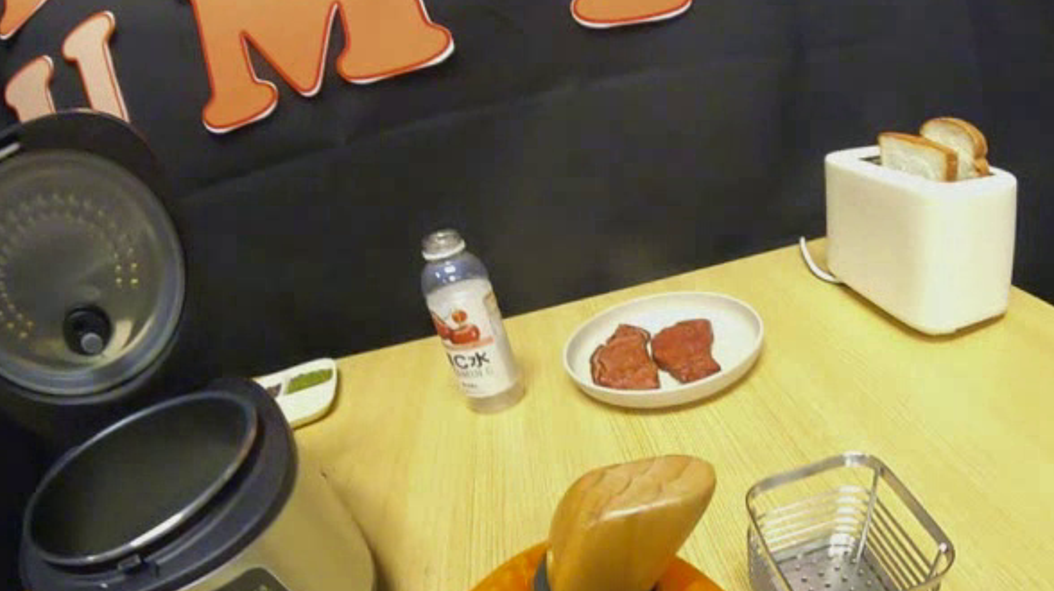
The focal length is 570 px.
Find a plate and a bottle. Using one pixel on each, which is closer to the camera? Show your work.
Plate: pixel (647, 310), depth ≈ 66.2 cm
Bottle: pixel (457, 289), depth ≈ 51.0 cm
Compare the depths: 51.0 < 66.2
Closer: bottle
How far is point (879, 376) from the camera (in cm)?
44.6
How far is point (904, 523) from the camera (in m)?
0.279
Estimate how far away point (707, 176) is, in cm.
76.7
